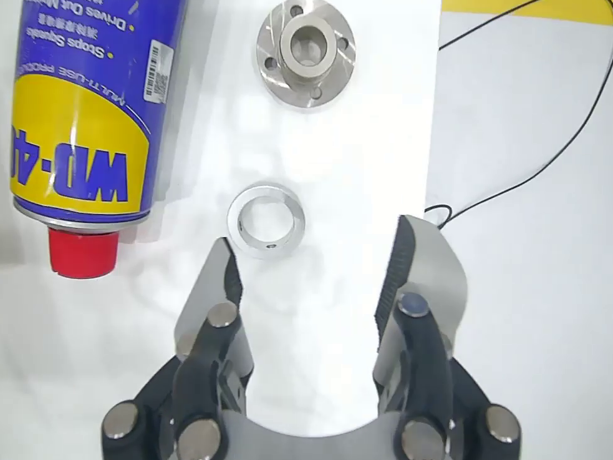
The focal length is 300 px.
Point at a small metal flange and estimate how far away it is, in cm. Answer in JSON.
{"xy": [305, 53], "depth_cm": 18.5}
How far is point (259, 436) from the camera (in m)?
0.06
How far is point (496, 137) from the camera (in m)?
0.78
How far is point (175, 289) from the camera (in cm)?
22.1
